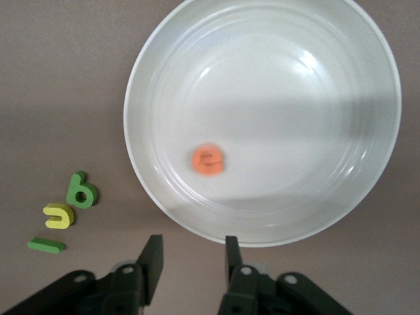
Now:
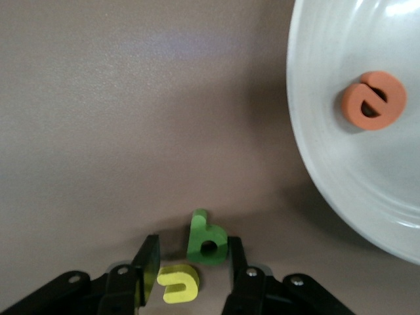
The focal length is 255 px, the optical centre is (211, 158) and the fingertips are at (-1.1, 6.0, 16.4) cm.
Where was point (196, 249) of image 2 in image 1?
[73, 195]
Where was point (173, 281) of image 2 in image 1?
[54, 213]
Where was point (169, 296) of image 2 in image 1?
[50, 223]
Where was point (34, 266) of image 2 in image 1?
out of view
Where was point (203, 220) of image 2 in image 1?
[78, 177]
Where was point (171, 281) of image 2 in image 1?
[52, 213]
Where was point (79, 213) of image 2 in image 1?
out of view
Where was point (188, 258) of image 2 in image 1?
[67, 200]
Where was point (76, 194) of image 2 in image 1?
out of view
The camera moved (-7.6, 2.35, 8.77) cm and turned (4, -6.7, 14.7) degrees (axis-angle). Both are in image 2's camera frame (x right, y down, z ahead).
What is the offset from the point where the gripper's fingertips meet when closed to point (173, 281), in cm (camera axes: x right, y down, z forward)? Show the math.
Same point in image 1: (54, 213)
Lens distortion: small
With the camera's turn undone = (54, 213) rotated by (-4, 6.7, -14.7) degrees = (109, 261)
Shift in x = 109 − 173 = -64 px
Pixels from centre = 109 − 211 = -102 px
Depth = (focal length × move right − pixels from centre × move ahead) / shift = (255 × (-7.6) − (-102) × 8.77) / (-64) = (-1938 − (-894.54)) / (-64) = -1043.46 / (-64) = 16.3 cm
Right of the camera = (x − centre x) × depth / focal length = (173 − 211) × 16.3 / 255 = -2.4 cm
Down from the camera = (y − centre y) × depth / focal length = (281 − 158) × 16.3 / 255 = 7.9 cm
Offset = (right, down, depth) − fingertips = (-2.4, 7.9, 16.3) − (-1.1, 6.0, 16.4) = (-1.3, 1.9, -0.1) cm
If I closed now, would that point be between the fingertips? no
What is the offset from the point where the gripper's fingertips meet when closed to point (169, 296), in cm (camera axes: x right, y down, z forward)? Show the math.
Same point in image 1: (50, 223)
Lens distortion: small
With the camera's turn undone = (50, 223) rotated by (-4, 6.7, -14.7) degrees = (108, 272)
Shift in x = 108 − 169 = -61 px
Pixels from centre = 108 − 211 = -103 px
Depth = (focal length × move right − pixels from centre × move ahead) / shift = (255 × (-7.6) − (-103) × 8.77) / (-61) = (-1938 − (-903.31)) / (-61) = -1034.69 / (-61) = 17.0 cm
Right of the camera = (x − centre x) × depth / focal length = (169 − 211) × 17.0 / 255 = -2.8 cm
Down from the camera = (y − centre y) × depth / focal length = (296 − 158) × 17.0 / 255 = 9.2 cm
Offset = (right, down, depth) − fingertips = (-2.8, 9.2, 17.0) − (-1.1, 6.0, 16.4) = (-1.7, 3.2, 0.6) cm
If I closed now, would that point be between the fingertips? no
